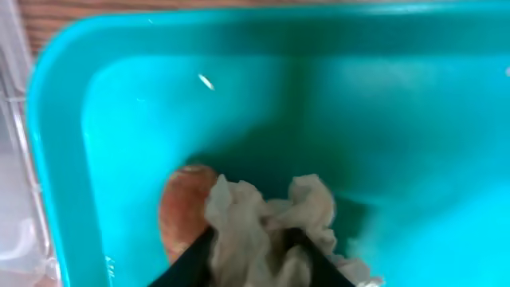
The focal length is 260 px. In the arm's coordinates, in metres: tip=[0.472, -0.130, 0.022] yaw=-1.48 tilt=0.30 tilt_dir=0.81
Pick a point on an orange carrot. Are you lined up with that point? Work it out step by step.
Orange carrot: at (185, 209)
Spot straight below the gripper: (253, 235)
Offset right in the image ~ -0.027 m
Offset up in the image ~ 0.008 m
Image right, in the arm's axes = (cos(yaw), sin(yaw)) = (cos(-1.48), sin(-1.48)) = (0.091, -0.996)
Image up, in the arm's axes = (-sin(yaw), cos(yaw)) = (0.996, 0.091)
Move = offset right * image right + offset up * image up = -0.027 * (0.091, -0.996) + 0.008 * (0.996, 0.091) = (0.006, 0.028) m
New position = tip + move = (0.472, -0.130) + (0.006, 0.028) = (0.478, -0.102) m
Distance to move = sqrt(0.006**2 + 0.028**2) = 0.029 m
Lined up (within 0.02 m)? 0.029 >= 0.02, so no
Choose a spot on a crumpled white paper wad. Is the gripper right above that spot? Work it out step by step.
Crumpled white paper wad: at (271, 219)
Spot straight below the gripper: (253, 235)
Offset right in the image ~ 0.007 m
Offset up in the image ~ 0.010 m
Image right, in the arm's axes = (cos(yaw), sin(yaw)) = (cos(-1.48), sin(-1.48)) = (0.091, -0.996)
Image up, in the arm's axes = (-sin(yaw), cos(yaw)) = (0.996, 0.091)
Move = offset right * image right + offset up * image up = 0.007 * (0.091, -0.996) + 0.010 * (0.996, 0.091) = (0.011, -0.006) m
New position = tip + move = (0.472, -0.130) + (0.011, -0.006) = (0.483, -0.136) m
Distance to move = sqrt(0.011**2 + (-0.006)**2) = 0.013 m
Lined up (within 0.02 m)? 0.013 < 0.02, so yes
